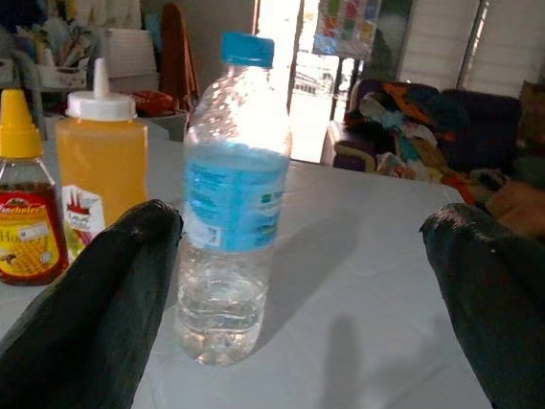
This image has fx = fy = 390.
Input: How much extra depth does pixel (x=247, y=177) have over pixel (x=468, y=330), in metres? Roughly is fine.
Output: Roughly 0.13 meters.
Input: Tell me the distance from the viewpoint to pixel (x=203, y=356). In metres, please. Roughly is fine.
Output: I'd say 0.27 meters.
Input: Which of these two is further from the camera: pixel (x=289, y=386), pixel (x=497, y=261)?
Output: Pixel (x=289, y=386), by depth.
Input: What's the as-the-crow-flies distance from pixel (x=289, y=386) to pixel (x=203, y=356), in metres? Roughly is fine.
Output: Roughly 0.06 meters in a straight line.
